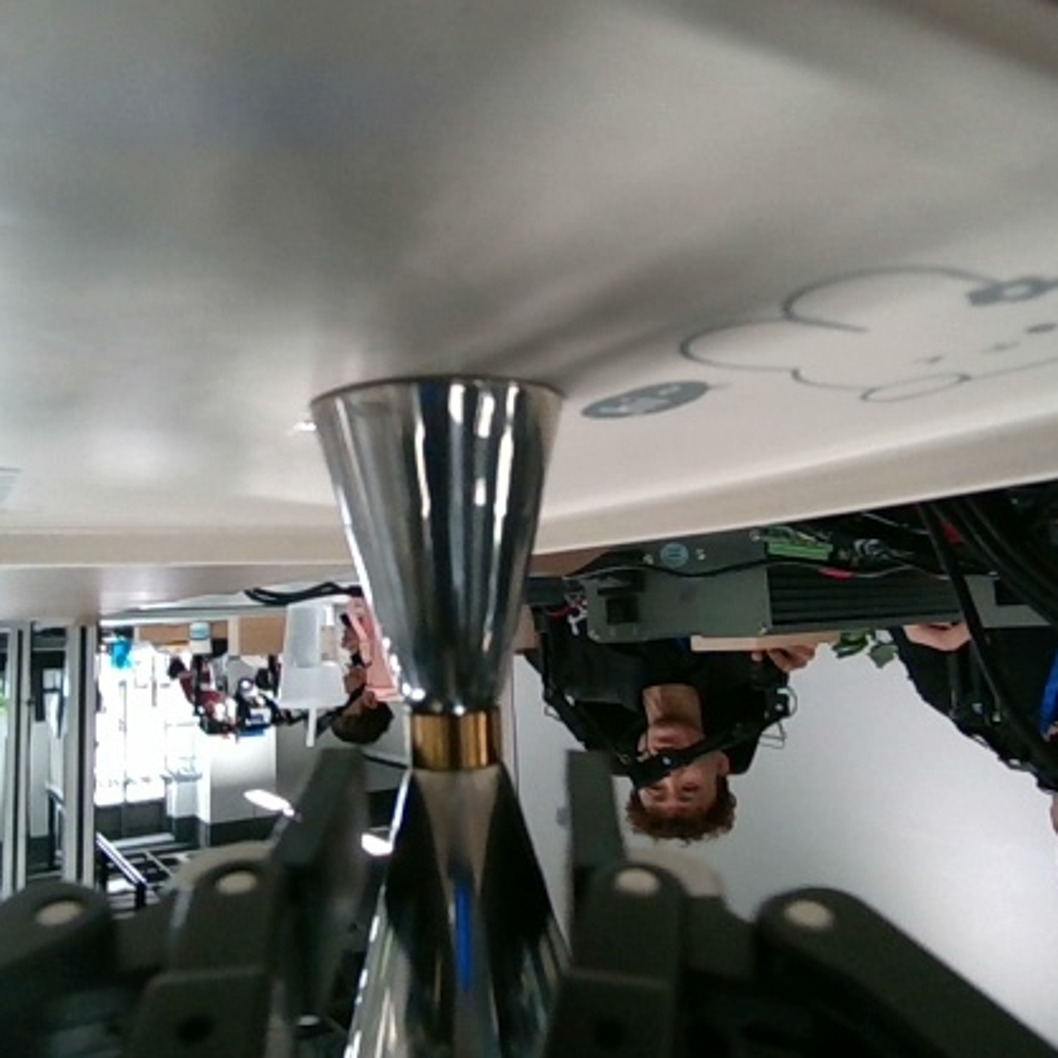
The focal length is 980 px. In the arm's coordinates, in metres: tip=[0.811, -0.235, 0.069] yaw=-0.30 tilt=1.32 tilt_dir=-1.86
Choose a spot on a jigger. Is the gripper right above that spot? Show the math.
Jigger: pixel (439, 461)
Going straight down, the gripper lands at: (439, 430)
Offset right in the image ≈ 0.002 m
Offset up in the image ≈ 0.031 m (measured in the arm's xy plane; from this camera angle, the point appears below the landing spot)
Image right, in the arm's axes = (cos(yaw), sin(yaw)) = (cos(-0.30), sin(-0.30)) = (0.955, -0.296)
Image up, in the arm's axes = (-sin(yaw), cos(yaw)) = (0.296, 0.955)
Move = offset right * image right + offset up * image up = 0.002 * (0.955, -0.296) + 0.031 * (0.296, 0.955) = (0.011, 0.029) m
New position = tip + move = (0.811, -0.235) + (0.011, 0.029) = (0.822, -0.206) m
Length of the move = sqrt(0.011^2 + 0.029^2) = 0.031 m
Lined up (within 0.02 m)? 0.031 >= 0.02, so no
